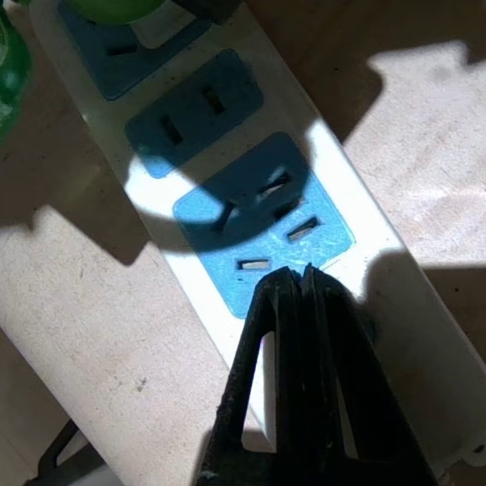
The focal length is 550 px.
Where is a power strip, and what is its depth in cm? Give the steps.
Pixel: (248, 193)
Edges: (181, 284), (354, 170)
Span in the image = √((354 − 181)² + (284 − 170)²) = 207 px
True span ≈ 5.4 cm
Depth = focal length × true span / span in the image = 550 × 5.4 / 207 = 14.3 cm
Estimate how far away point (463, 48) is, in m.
0.128
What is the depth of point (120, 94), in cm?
14.9
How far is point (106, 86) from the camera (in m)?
0.149
